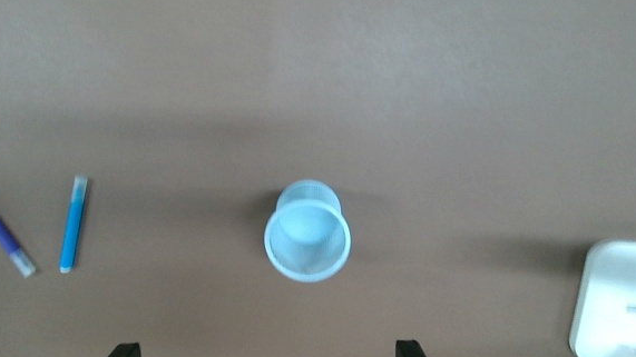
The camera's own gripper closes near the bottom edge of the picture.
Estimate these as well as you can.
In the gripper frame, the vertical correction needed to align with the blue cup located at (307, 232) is 3.6cm down.
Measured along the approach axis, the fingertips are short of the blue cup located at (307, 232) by 37.7cm.
